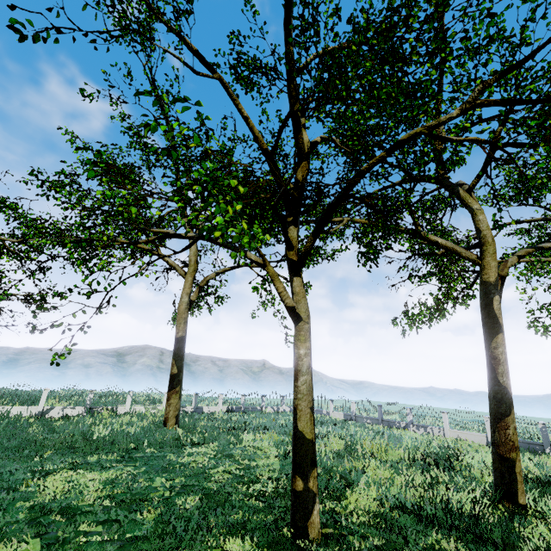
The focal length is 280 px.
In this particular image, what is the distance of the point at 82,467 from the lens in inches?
458

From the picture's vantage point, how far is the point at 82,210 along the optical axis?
476 inches

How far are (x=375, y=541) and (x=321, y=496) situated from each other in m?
2.88

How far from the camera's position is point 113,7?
21.7 feet

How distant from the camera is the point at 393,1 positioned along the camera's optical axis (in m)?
6.71

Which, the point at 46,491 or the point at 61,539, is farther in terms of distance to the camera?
the point at 46,491

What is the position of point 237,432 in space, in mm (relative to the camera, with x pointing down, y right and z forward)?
(11593, -2827, 20328)

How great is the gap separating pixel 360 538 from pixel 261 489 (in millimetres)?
4216

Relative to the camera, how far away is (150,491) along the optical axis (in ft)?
31.0

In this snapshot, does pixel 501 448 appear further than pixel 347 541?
Yes

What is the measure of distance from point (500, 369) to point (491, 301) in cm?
280

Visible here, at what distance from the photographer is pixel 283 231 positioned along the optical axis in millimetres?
10312

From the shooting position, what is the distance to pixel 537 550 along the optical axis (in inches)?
289

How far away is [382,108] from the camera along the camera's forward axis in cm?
1406

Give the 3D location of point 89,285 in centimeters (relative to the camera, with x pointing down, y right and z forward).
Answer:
(36, -668, 992)

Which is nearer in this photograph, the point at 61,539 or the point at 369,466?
the point at 61,539

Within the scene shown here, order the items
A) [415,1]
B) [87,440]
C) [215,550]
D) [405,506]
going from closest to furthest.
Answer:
[215,550] < [405,506] < [415,1] < [87,440]

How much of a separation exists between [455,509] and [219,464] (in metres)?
9.67

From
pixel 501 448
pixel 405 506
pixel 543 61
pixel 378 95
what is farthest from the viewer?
pixel 543 61

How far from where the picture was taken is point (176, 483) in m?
10.3

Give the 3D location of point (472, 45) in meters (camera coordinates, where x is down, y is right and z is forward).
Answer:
(-9.28, 7.93, 11.10)

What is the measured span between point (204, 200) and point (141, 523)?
22.1 meters

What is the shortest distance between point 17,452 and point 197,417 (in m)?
15.1
